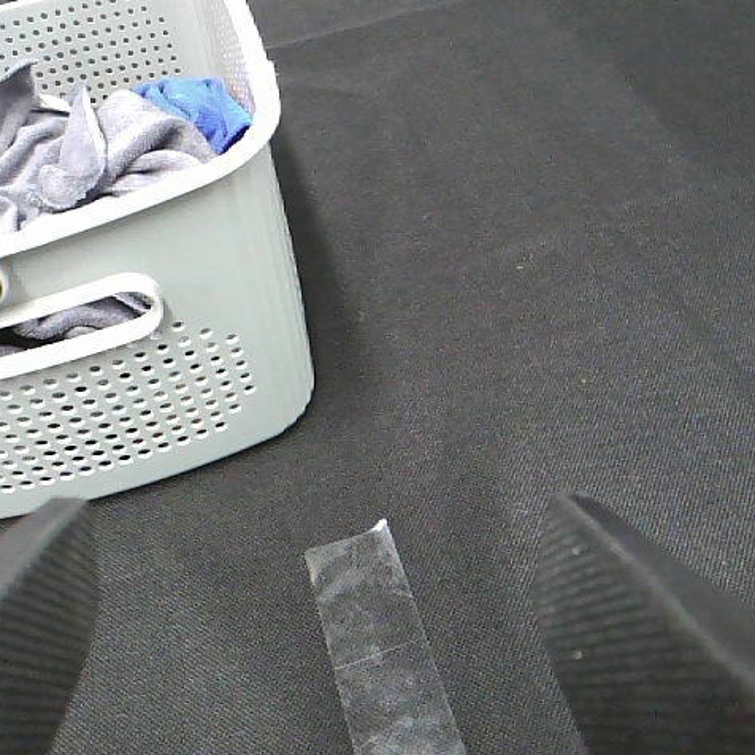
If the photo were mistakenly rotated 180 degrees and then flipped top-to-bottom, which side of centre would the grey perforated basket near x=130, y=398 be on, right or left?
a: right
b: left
a
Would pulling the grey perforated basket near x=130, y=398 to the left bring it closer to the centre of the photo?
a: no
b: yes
a
